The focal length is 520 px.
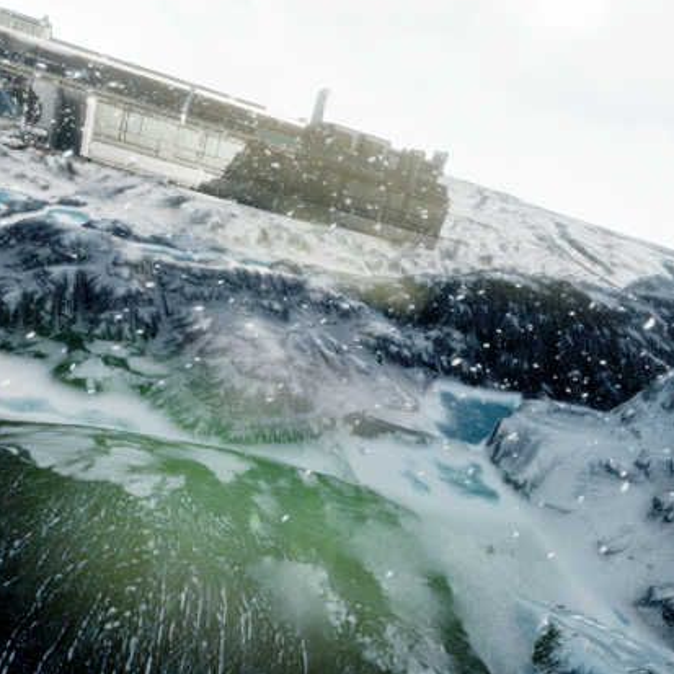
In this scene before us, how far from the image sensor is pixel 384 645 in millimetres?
5152

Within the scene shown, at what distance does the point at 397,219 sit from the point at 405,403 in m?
18.1

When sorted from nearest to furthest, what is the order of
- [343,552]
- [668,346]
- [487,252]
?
[343,552] → [668,346] → [487,252]

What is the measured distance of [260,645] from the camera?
4.61 meters

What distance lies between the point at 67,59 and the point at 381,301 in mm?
20111

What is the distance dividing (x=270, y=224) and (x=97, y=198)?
7591 millimetres

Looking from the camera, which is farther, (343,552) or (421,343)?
(421,343)

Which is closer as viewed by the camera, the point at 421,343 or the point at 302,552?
the point at 302,552

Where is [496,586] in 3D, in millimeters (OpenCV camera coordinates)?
(2079, 3242, 7046)

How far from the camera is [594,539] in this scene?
870 centimetres

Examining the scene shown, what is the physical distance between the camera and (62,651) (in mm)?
3943

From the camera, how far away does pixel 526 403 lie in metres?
13.1

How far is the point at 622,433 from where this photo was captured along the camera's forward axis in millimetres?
10997

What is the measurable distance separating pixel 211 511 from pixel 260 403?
12.2 ft

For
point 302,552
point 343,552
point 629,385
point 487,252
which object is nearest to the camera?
point 302,552

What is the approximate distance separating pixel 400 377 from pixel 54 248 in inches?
323

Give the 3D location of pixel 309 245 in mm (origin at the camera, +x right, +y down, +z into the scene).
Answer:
(-1247, -4080, 22853)

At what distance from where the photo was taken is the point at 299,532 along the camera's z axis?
6.02 m

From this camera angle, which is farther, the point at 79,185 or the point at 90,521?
the point at 79,185

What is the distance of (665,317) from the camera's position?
2053 cm

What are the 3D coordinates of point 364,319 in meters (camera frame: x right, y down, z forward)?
(0.72, -0.51, 13.84)

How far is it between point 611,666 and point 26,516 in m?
6.04

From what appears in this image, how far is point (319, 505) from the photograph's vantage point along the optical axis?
22.7ft
